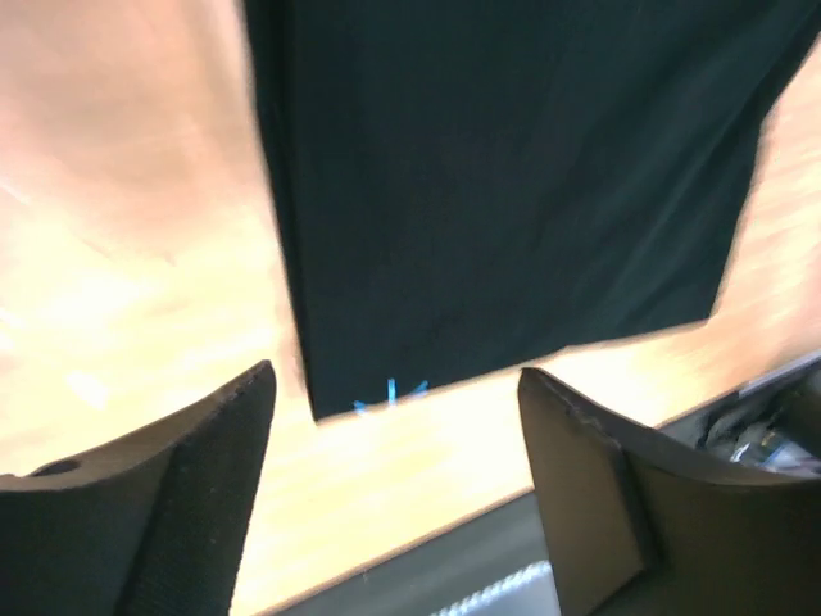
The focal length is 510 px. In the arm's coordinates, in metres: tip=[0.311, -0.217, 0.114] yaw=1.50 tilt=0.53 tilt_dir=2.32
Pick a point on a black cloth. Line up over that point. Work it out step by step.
Black cloth: pixel (511, 180)
Where the gripper would land: (324, 260)
Gap right in the picture ≈ 0.093 m
Gap up in the picture ≈ 0.027 m
Picture right, in the arm's axes = (cos(yaw), sin(yaw)) = (cos(1.50), sin(1.50)) = (0.071, 0.997)
Picture up, in the arm's axes = (-sin(yaw), cos(yaw)) = (-0.997, 0.071)
Move = gap right × picture right + gap up × picture up = 0.093 × (0.071, 0.997) + 0.027 × (-0.997, 0.071) = (-0.020, 0.095) m
New position = tip + move = (0.311, -0.217) + (-0.020, 0.095) = (0.291, -0.122) m
Length of the move = √((-0.020)² + 0.095²) = 0.097 m
Already lined up (within 0.02 m)? 0.097 ≥ 0.02, so no
